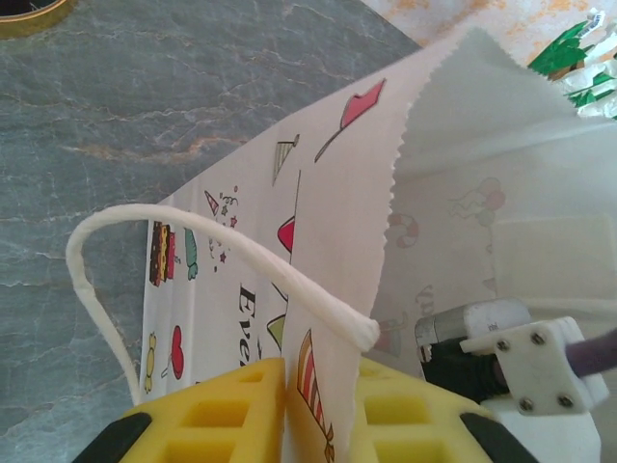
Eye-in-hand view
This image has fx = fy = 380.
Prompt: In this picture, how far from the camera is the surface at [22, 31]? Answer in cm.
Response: Maybe 26.5cm.

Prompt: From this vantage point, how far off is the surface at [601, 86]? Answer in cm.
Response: About 33.3cm.

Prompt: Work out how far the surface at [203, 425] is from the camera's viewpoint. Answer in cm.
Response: Maybe 6.9cm.

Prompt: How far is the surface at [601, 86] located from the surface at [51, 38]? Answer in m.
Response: Somewhere around 0.454m.

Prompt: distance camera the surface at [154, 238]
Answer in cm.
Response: Somewhere near 26.5cm.

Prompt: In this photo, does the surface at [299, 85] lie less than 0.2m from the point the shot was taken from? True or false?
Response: false

